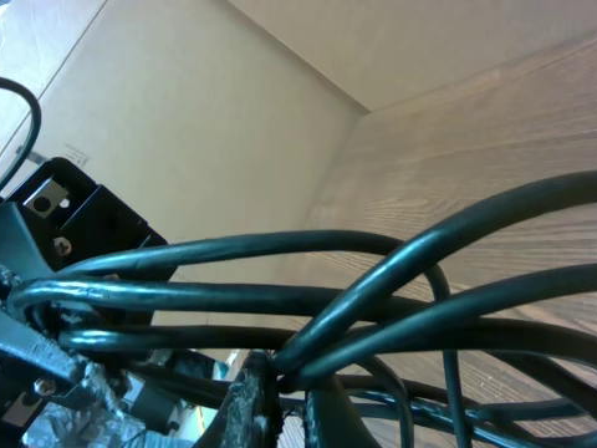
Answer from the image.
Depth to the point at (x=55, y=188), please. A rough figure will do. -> 16 centimeters
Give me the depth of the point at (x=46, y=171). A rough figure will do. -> 16 centimeters
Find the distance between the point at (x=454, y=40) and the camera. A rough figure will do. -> 67 centimeters
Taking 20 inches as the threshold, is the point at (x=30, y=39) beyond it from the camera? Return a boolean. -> true
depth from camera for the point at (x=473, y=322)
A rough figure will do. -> 8 centimeters
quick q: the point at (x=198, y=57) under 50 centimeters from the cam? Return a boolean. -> false
